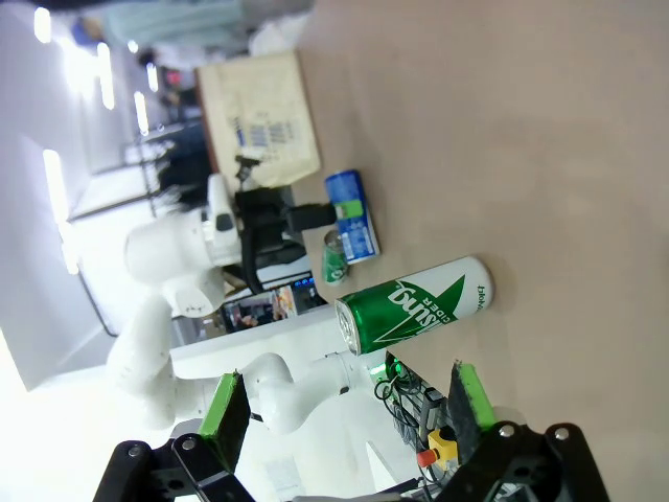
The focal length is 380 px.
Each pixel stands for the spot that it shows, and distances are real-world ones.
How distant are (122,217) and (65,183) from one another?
1.195 metres

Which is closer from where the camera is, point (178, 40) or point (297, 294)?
point (178, 40)

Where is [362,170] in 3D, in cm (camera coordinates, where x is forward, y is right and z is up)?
(54.9, 4.0, 12.8)

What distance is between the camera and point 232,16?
4.522 feet

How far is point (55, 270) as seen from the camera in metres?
2.254

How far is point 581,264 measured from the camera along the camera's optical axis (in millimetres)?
216

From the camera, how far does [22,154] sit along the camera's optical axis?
2.153m

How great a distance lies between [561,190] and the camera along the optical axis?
0.716ft

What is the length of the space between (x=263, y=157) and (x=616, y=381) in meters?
0.661

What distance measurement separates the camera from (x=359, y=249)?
0.544 m

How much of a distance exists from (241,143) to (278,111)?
0.306 ft

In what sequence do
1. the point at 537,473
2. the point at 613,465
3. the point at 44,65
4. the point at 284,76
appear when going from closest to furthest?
the point at 537,473 → the point at 613,465 → the point at 284,76 → the point at 44,65

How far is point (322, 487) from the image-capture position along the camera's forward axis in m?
1.953

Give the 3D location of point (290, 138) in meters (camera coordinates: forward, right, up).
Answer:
(0.710, -0.085, 0.231)

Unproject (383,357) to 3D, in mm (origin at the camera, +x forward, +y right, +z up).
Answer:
(930, 121, -245)

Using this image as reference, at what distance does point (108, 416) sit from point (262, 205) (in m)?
1.806

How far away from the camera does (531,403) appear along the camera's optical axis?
0.294 metres

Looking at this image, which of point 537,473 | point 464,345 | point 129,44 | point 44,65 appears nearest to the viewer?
point 537,473

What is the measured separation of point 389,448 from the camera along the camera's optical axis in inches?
42.94

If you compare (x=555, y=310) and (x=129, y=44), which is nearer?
(x=555, y=310)

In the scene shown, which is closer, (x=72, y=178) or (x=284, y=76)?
(x=284, y=76)

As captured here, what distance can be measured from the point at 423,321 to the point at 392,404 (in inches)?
28.24

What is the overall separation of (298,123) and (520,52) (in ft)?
1.791
